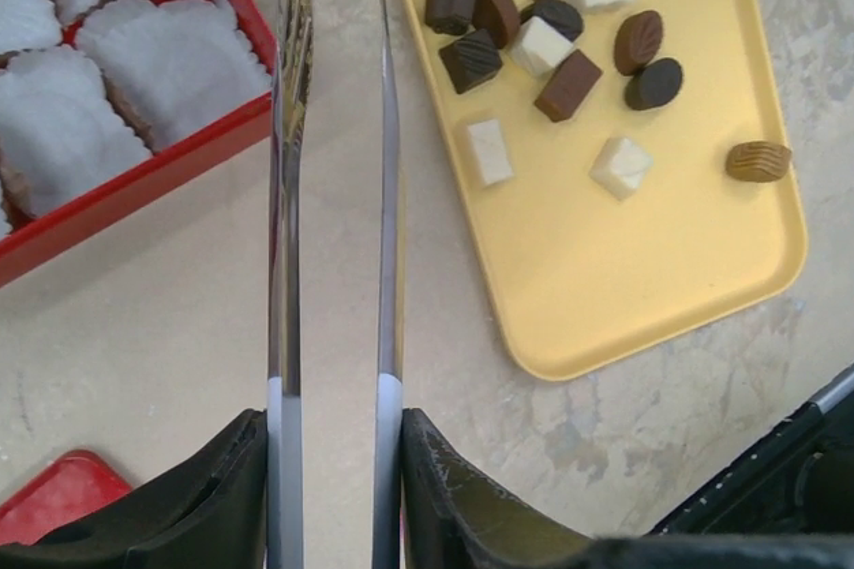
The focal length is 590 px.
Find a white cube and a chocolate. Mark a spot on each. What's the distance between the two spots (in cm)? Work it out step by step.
White cube: at (621, 165), depth ≈ 33.5 cm
Chocolate: at (577, 74), depth ≈ 32.3 cm
Gap in the image plane ≈ 5.6 cm
Depth gap = 33.5 - 32.3 = 1.2 cm
Straight-line distance = sqrt(gap in the image plane^2 + depth gap^2) = sqrt(5.6^2 + 1.2^2) = 5.7 cm
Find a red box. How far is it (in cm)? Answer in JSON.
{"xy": [47, 235], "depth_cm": 23.7}
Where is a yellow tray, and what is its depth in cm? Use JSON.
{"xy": [613, 274], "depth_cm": 35.5}
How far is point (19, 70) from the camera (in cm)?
25.7
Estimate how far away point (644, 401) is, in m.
0.37
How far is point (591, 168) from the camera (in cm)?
34.6
